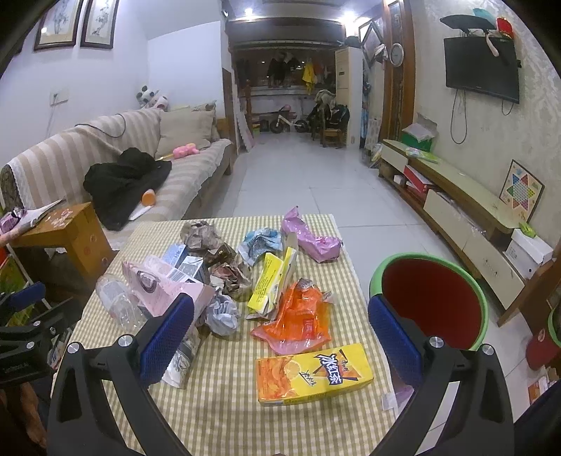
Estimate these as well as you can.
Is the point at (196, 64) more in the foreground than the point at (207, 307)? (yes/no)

no

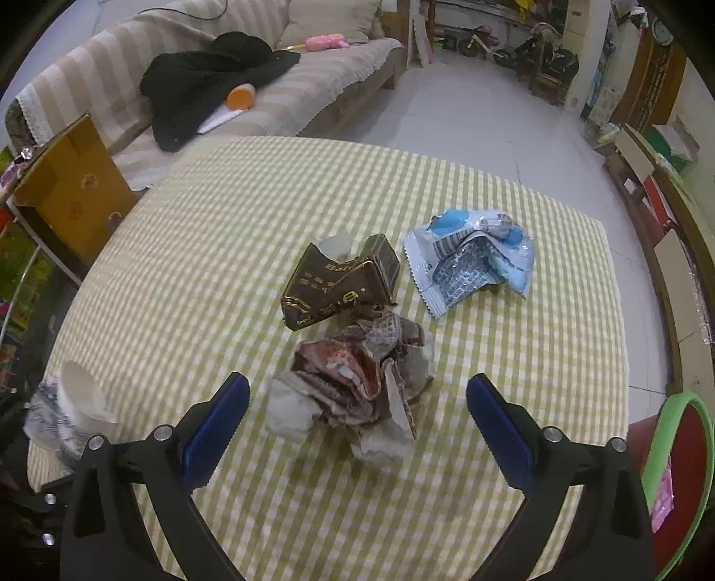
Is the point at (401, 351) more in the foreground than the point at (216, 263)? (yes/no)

yes

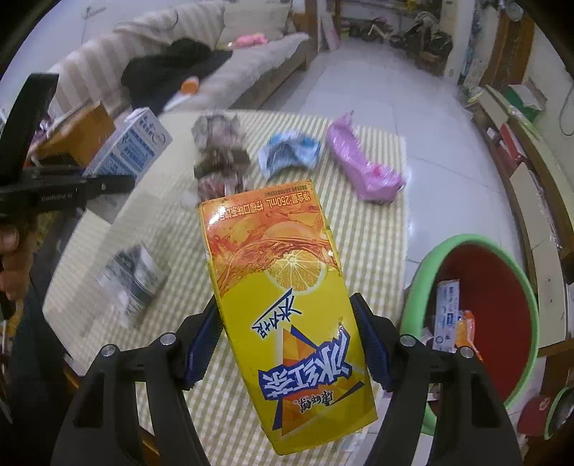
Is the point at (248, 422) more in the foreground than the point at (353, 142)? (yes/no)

yes

